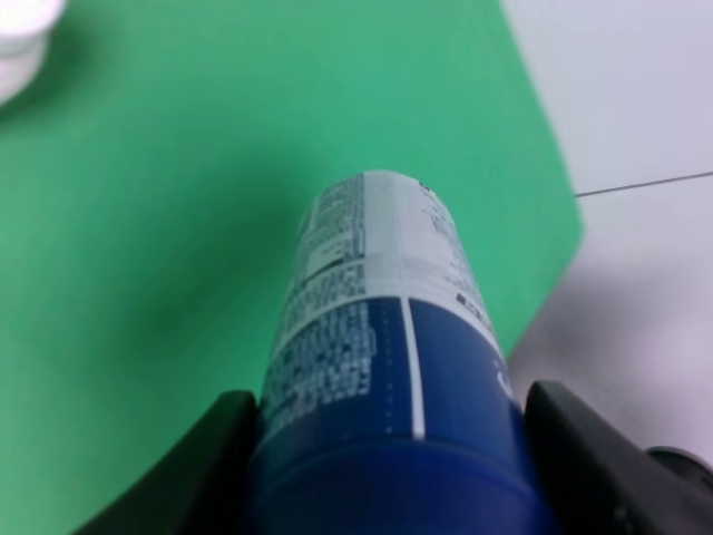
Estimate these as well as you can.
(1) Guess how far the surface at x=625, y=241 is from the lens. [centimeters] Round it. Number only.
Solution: 53
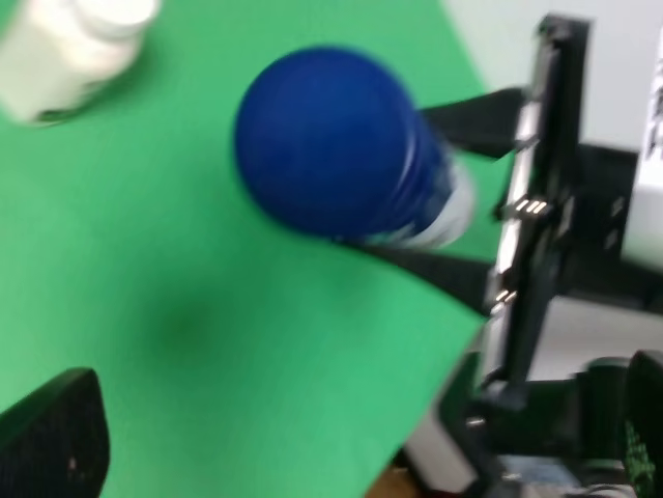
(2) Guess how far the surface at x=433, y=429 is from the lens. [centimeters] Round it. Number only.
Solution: 60
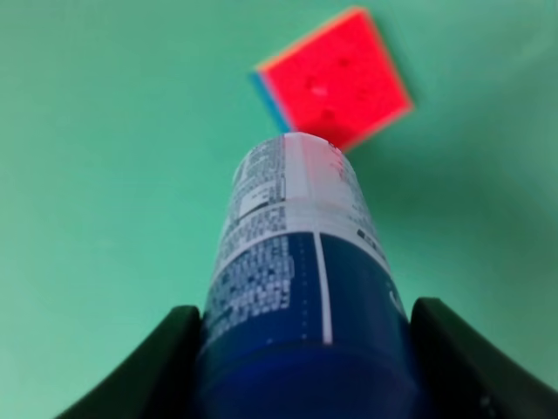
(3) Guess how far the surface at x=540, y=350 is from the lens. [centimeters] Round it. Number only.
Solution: 37
